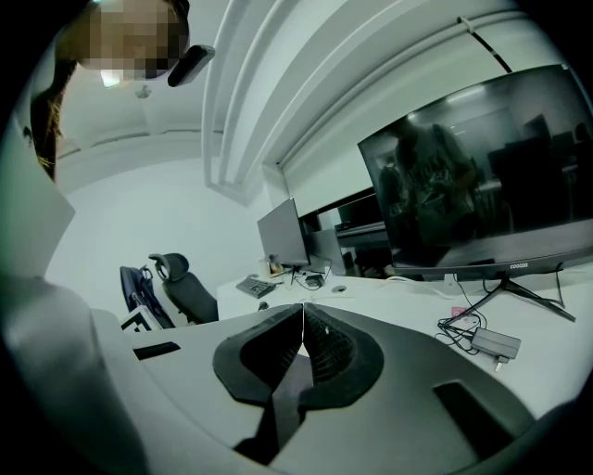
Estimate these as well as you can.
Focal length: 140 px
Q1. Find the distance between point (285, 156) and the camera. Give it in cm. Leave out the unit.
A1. 115.5

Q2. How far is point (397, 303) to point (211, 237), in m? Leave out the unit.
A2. 1.860

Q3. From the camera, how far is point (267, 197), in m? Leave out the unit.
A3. 1.259

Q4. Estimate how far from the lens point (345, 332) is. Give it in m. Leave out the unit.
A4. 0.062

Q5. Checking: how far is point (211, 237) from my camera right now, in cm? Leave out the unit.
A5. 153.3

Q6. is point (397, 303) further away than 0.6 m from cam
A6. No

